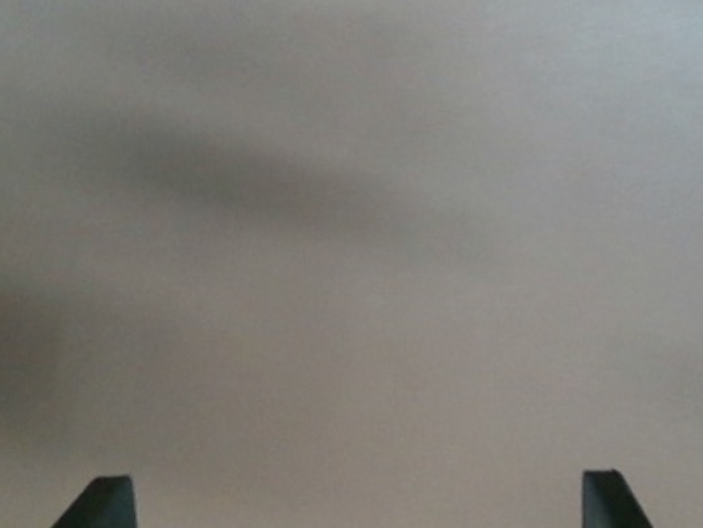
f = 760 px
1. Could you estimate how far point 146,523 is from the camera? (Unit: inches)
Roughly 19.0 inches.
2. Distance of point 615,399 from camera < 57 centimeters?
yes
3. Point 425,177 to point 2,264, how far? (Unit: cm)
I get 23.8 centimeters.
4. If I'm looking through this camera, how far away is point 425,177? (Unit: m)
I'd say 0.390 meters.
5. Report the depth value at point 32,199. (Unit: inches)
Approximately 16.5 inches.
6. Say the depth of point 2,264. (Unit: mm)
Roughly 435 millimeters.
